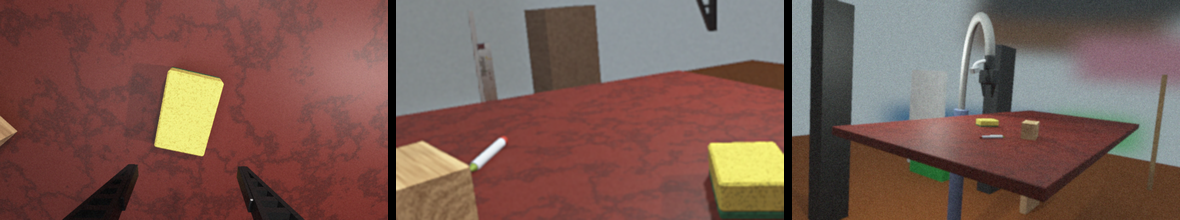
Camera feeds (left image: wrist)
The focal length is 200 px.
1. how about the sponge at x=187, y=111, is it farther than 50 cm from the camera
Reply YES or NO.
NO.
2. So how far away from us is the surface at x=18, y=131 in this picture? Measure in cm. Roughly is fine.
That's 25 cm.
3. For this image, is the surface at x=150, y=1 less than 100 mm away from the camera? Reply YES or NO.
NO.
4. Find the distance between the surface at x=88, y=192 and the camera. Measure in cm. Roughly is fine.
Roughly 28 cm.
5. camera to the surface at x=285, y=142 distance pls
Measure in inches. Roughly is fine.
10 in or so.
